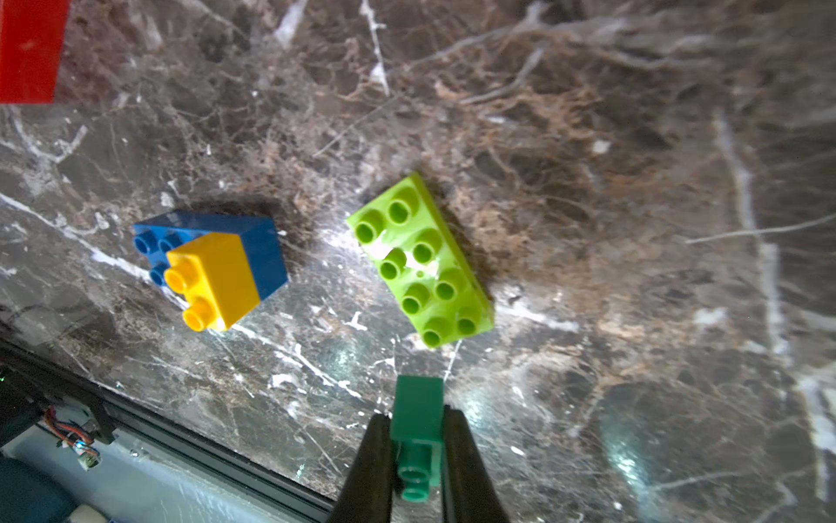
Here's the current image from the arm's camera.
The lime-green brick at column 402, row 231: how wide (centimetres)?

3.1 cm

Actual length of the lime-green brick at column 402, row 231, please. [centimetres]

5.9 cm

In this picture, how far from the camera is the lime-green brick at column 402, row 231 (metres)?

0.107 m

